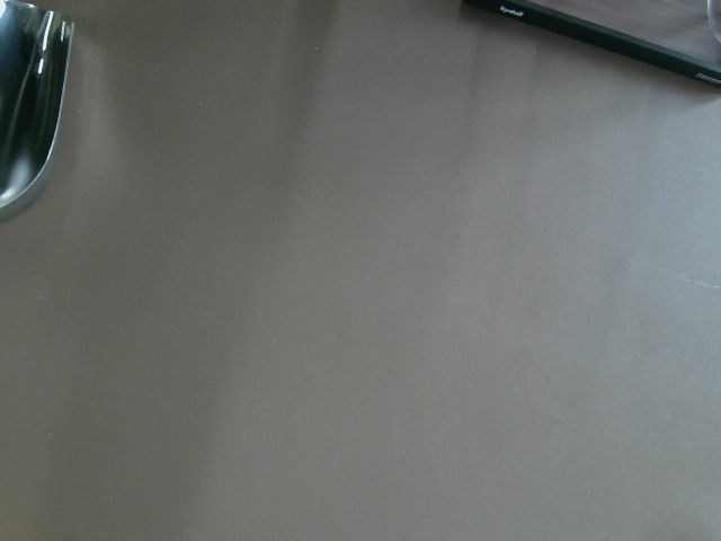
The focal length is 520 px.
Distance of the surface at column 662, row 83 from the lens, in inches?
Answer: about 14.2 in
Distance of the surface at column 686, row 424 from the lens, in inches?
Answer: about 14.2 in
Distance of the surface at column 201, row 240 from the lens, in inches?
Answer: about 13.0 in
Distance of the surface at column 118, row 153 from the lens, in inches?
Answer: about 12.9 in
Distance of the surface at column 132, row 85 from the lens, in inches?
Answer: about 12.9 in
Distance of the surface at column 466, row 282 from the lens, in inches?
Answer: about 13.6 in
